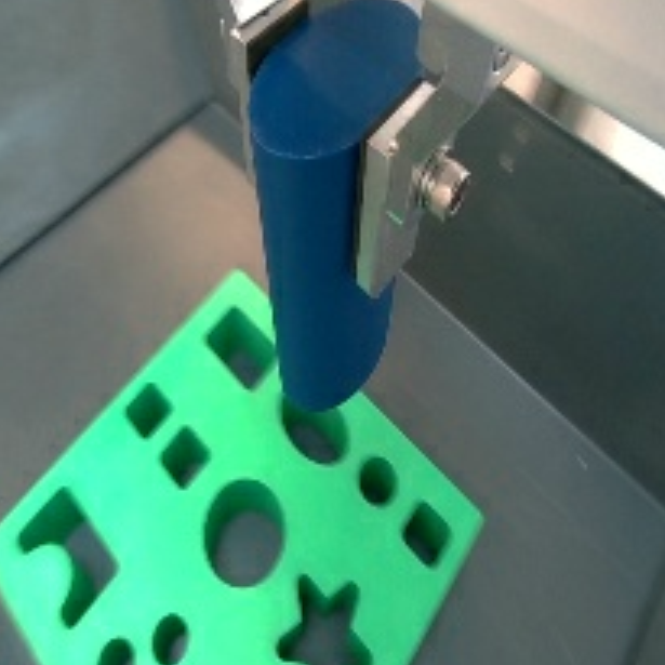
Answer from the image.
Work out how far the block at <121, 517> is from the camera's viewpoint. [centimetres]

32.0 centimeters.

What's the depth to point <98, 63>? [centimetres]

45.8 centimeters.

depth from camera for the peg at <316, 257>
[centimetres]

13.0 centimeters.

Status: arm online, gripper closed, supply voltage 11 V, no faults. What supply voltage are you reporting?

11 V

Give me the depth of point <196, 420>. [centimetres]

35.2 centimeters.

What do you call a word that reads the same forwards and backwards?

A palindrome

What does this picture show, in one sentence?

A blue peg is held in metal gripper jaws above a green board full of shaped holes inside a grey enclosure.

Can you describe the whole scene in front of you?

My metal gripper is holding a long, smooth blue peg with rounded sides. Below it is a bright green board with holes of various shapes, including squares, rounds and a star. The board sits on a grey surface with grey walls around it.

